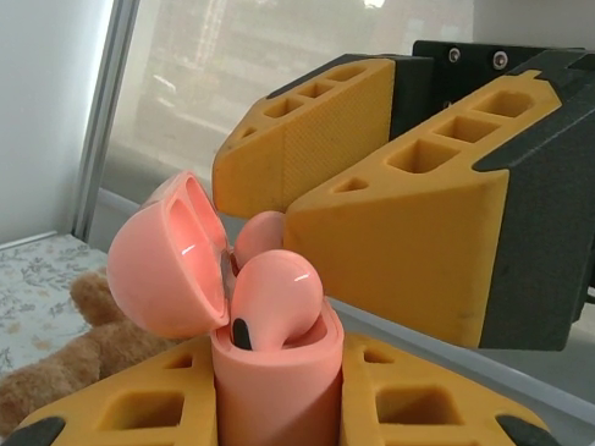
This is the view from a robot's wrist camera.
Operator: In terms of real-world dimensions, which object is larger, the earbud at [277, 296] or the salmon-pink charging case at [166, 251]?
Robot: the salmon-pink charging case
Operator: Reply with right or left: which side of the salmon-pink charging case at [166, 251] is the earbud on in the image?
Robot: right
